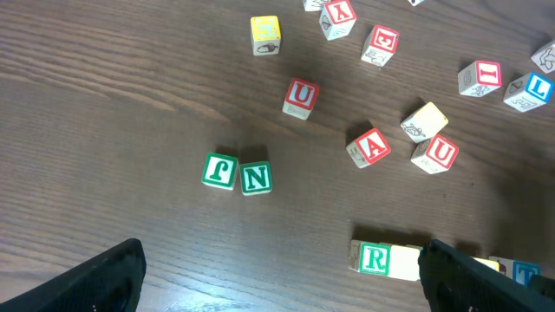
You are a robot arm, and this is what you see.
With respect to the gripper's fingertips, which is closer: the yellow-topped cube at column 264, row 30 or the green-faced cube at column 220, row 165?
the green-faced cube
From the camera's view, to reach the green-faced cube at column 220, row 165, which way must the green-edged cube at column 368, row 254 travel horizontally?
left
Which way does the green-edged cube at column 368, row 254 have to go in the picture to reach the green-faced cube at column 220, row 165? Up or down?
up
